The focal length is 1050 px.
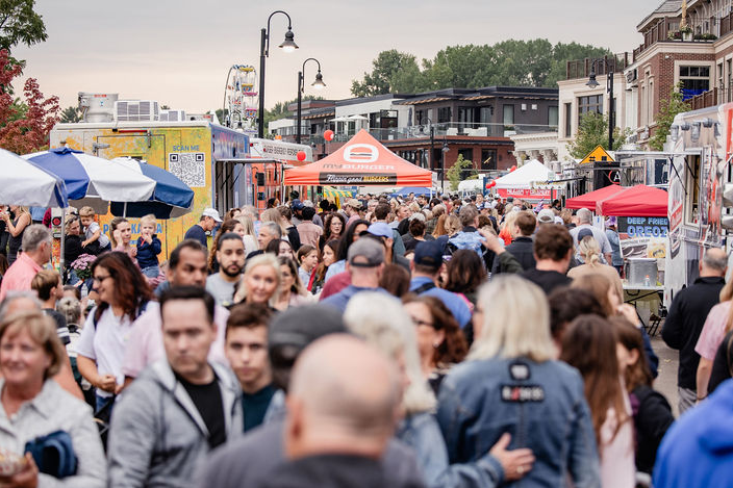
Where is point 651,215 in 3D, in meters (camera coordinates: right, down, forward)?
(5.06, -0.50, 18.63)

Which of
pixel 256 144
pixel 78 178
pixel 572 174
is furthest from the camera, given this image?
pixel 572 174

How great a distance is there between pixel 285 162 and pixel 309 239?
34.8 ft

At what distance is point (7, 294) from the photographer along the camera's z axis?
5550 millimetres

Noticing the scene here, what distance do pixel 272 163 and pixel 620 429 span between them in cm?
2226

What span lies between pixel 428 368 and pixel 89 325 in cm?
276

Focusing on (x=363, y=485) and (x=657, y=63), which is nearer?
(x=363, y=485)

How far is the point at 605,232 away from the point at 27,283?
33.8 feet

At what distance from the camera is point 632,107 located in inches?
2494

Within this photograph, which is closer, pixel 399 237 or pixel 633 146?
pixel 399 237

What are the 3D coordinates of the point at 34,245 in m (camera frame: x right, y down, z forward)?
(-2.78, 0.01, 8.93)

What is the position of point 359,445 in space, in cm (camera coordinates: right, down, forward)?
(-1, 40, 212)

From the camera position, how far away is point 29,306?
15.8ft

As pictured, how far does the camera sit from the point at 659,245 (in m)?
16.6

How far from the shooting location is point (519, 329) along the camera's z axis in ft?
12.9

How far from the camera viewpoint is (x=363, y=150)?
22443mm

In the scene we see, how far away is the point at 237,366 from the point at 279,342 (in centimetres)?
88

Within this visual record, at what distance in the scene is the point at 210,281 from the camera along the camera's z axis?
26.1 ft

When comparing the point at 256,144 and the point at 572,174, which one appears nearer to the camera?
the point at 256,144

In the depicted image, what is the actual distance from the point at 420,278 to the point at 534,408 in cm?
386

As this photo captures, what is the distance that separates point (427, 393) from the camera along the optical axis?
369 centimetres

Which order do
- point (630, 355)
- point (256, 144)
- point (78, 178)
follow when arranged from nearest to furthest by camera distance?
point (630, 355) → point (78, 178) → point (256, 144)

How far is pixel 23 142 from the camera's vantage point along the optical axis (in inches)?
1468
